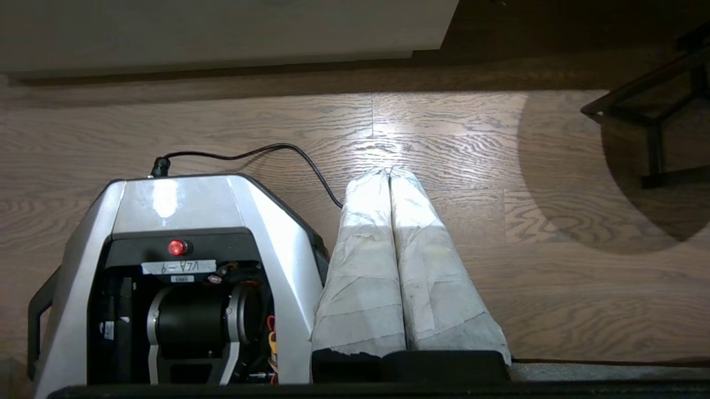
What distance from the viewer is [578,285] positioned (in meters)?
0.81

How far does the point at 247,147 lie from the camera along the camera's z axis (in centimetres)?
85.4

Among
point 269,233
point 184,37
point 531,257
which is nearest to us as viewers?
point 269,233

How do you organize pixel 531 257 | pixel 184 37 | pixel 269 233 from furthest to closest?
pixel 531 257 → pixel 184 37 → pixel 269 233

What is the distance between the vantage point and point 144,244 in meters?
0.60

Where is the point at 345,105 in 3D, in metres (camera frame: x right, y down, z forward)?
(-0.027, -0.232, 0.849)

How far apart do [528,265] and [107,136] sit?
1051mm

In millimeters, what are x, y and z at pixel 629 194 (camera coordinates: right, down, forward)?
(624, -19, 813)

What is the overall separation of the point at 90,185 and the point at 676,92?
1.40 meters

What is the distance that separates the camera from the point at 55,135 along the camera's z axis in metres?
0.88

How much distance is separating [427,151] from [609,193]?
428 mm

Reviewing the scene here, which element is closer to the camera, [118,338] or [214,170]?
[118,338]

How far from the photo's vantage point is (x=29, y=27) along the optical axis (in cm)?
62.7

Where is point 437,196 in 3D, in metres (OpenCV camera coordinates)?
(0.186, -0.014, 0.826)

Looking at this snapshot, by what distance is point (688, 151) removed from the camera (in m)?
0.82

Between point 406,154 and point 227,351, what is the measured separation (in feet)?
1.80

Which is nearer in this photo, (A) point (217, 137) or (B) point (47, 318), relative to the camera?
(B) point (47, 318)

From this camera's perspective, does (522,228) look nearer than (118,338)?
No

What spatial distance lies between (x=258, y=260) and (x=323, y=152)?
340mm

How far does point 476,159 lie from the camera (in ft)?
2.72

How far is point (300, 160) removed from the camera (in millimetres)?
846

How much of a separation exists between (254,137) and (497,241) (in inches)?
24.24

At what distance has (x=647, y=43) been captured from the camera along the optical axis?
2.702 feet
